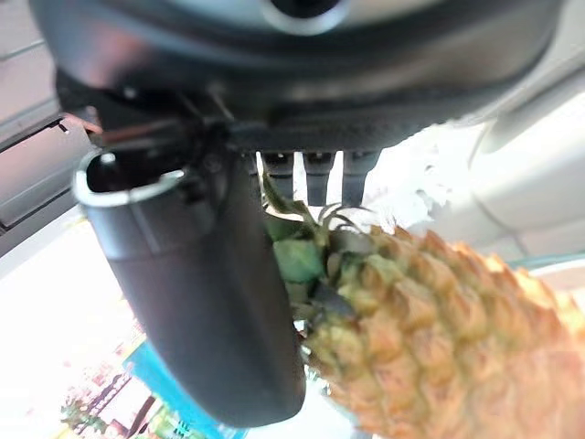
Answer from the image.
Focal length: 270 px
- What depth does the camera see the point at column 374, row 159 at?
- The depth is 98 mm.
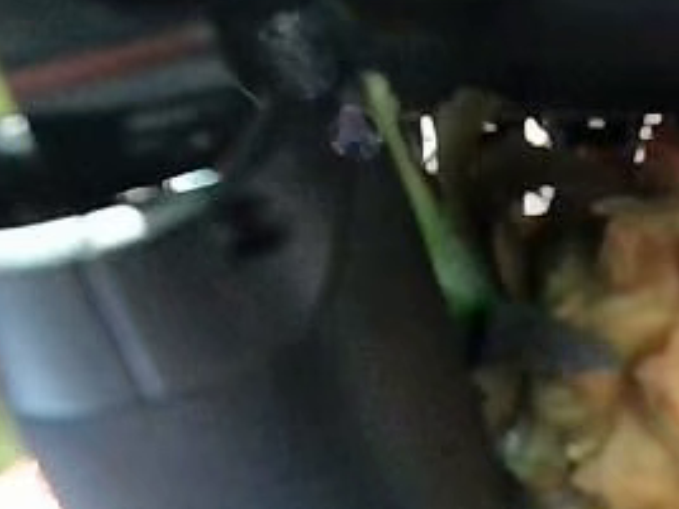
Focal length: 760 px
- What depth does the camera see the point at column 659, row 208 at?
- The depth is 81 mm.
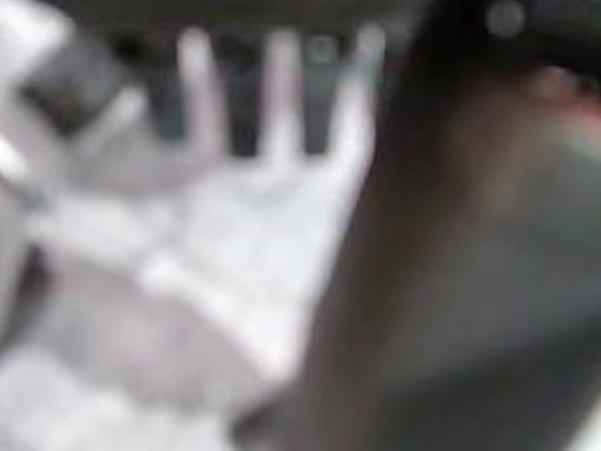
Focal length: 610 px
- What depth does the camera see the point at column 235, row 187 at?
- The depth is 517 mm.
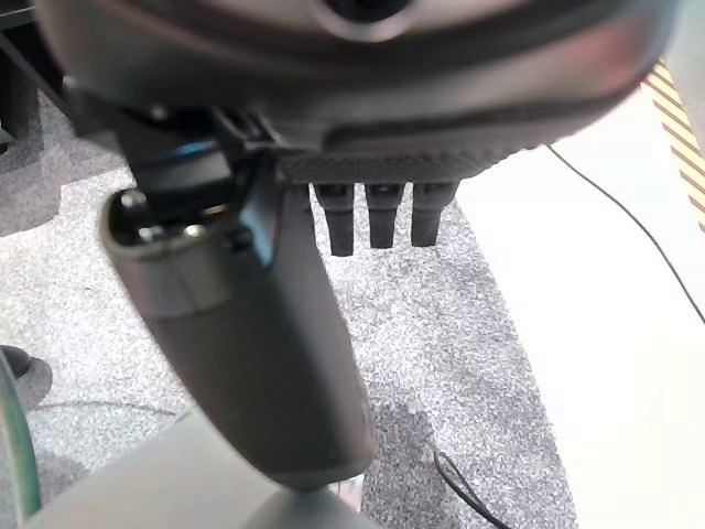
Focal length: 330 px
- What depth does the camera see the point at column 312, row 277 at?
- The depth is 71 mm.
